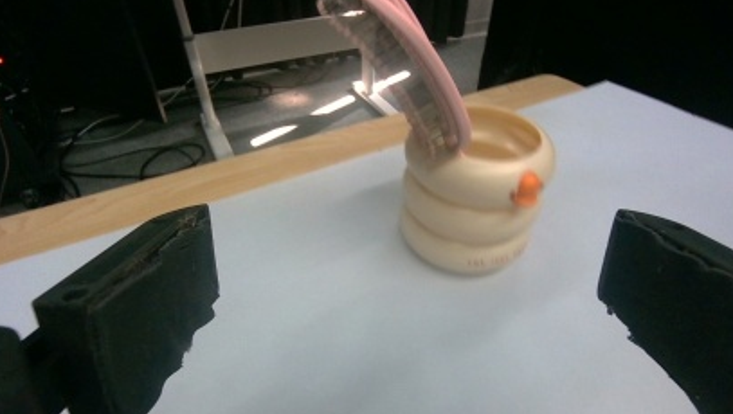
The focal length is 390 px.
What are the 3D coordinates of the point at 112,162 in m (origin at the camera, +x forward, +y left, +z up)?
(1.503, 0.975, 0.170)

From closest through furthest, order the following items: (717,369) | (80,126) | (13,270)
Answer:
(717,369)
(13,270)
(80,126)

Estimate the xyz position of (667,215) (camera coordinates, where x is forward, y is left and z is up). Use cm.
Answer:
(35.1, -27.5, -0.7)

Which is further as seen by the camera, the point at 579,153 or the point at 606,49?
the point at 606,49

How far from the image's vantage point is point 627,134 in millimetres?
462

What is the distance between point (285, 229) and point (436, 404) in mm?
182

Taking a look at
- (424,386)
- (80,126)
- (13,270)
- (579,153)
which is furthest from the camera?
(80,126)

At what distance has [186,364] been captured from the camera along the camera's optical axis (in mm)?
242

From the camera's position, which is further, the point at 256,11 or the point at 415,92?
the point at 256,11

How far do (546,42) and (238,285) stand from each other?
1.460m

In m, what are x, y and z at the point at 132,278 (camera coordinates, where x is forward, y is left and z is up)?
(0.062, 0.037, -0.011)

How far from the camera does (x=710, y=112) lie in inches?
40.15

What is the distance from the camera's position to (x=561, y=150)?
434 mm

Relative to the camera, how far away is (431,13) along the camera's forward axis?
2.334 m

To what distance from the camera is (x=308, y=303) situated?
27.7 centimetres

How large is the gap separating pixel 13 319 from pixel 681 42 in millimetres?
1422

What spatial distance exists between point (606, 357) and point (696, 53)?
1154 mm

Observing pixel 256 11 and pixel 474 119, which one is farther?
pixel 256 11

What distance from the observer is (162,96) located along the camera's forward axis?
73.09 inches

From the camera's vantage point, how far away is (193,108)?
183.1 centimetres

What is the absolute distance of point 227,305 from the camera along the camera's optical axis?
0.275 metres

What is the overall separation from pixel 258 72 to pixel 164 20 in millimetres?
526
